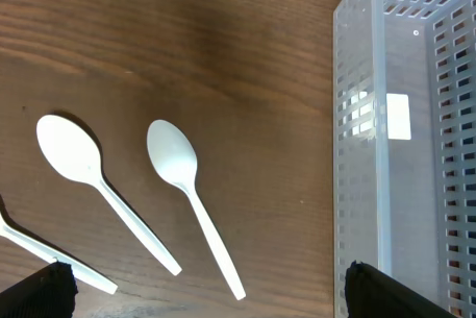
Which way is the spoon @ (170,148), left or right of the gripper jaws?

left

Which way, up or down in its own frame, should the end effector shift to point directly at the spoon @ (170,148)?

down

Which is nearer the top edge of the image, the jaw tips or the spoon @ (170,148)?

the spoon @ (170,148)

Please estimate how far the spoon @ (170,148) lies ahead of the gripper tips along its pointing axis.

about 19.8cm

